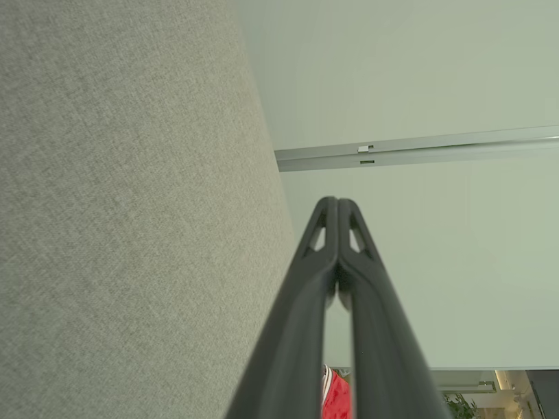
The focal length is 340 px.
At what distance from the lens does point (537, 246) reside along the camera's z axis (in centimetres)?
81.9

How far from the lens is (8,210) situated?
0.139 m

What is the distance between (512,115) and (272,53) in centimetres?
52.1

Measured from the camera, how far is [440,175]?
0.758 m

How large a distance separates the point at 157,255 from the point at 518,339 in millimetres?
1280

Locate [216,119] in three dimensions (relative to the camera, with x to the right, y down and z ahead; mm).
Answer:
(-53, -77, 291)

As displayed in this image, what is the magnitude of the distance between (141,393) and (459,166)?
0.760m

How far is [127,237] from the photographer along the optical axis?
19.5 centimetres

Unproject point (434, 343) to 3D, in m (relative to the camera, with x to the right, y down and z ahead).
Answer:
(0.536, 0.469, 1.125)

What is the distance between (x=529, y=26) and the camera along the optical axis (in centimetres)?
54.7

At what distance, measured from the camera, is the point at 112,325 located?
0.186 m

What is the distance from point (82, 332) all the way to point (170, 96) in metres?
0.148

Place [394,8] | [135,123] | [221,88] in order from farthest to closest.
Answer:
[394,8] > [221,88] > [135,123]

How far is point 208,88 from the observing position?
0.920ft

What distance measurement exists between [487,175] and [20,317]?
845 millimetres

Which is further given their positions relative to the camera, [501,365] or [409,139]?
[501,365]

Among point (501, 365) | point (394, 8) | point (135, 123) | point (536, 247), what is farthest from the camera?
point (501, 365)

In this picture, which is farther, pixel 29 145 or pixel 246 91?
pixel 246 91

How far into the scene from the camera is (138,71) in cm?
20.3

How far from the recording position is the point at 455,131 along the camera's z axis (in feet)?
2.251

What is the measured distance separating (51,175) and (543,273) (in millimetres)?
1133

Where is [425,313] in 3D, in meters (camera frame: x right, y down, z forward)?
(0.467, 0.336, 1.042)

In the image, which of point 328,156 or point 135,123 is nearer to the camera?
point 135,123
